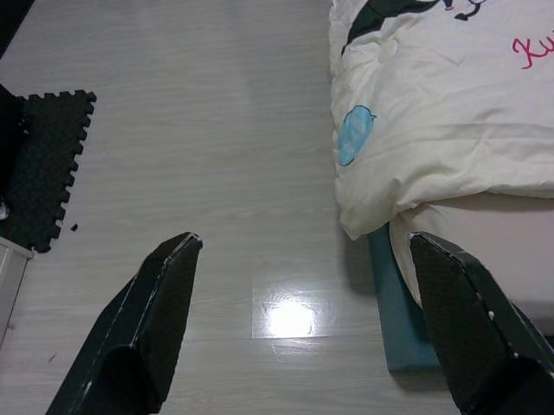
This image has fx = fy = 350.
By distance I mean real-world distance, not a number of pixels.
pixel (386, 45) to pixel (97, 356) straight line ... 58.1 cm
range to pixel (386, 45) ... 53.7 cm
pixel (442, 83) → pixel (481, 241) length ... 21.4 cm
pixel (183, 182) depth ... 94.6 cm
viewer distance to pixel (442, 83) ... 46.5 cm
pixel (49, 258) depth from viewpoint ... 88.7 cm
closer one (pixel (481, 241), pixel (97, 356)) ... pixel (97, 356)
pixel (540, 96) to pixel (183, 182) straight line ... 77.8 cm
